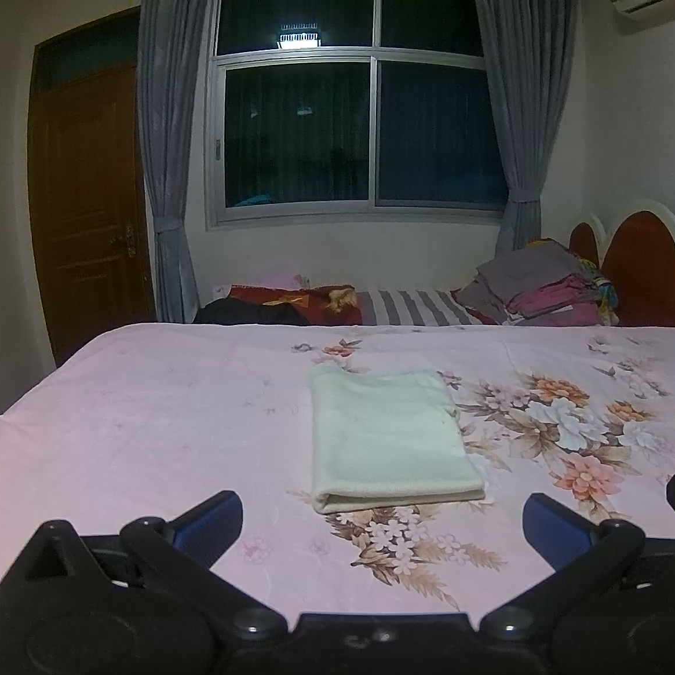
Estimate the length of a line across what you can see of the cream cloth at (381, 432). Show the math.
Real size ≈ 17.5 cm
Edges: (311, 439), (458, 426)
Apparent size = √((458 - 311)² + (439 - 426)²) = 148 px
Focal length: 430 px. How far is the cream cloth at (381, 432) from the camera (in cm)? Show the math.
Distance from the camera = focal length × real size / apparent size = 430 × 17.5 / 148 = 50.8 cm
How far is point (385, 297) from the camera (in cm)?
217.8
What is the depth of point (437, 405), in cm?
55.5
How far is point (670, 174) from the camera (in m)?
1.373
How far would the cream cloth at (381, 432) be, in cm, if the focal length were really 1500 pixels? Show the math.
Distance from the camera = focal length × real size / apparent size = 1500 × 17.5 / 148 = 177.4 cm
